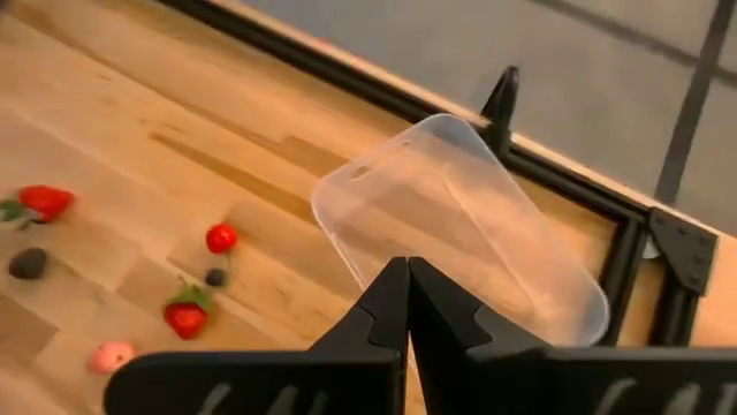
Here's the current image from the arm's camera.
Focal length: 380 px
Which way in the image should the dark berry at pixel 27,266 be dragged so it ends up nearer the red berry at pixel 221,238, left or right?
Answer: right
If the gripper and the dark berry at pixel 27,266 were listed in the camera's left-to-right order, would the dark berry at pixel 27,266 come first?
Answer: yes
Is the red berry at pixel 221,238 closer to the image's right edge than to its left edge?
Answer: no
